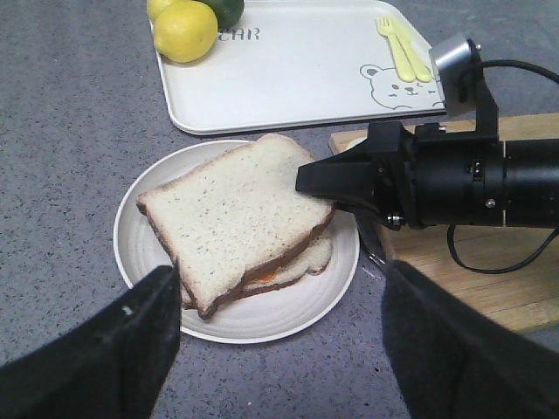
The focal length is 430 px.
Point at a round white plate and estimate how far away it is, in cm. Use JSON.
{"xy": [274, 314], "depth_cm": 32.7}
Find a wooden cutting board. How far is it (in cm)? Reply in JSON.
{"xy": [521, 298], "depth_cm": 35.6}
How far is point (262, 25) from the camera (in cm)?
60.8
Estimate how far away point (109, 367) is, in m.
0.07
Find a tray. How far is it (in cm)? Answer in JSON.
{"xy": [290, 67], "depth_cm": 55.1}
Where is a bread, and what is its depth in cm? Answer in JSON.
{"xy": [231, 220], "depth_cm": 32.3}
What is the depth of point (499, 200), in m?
0.25
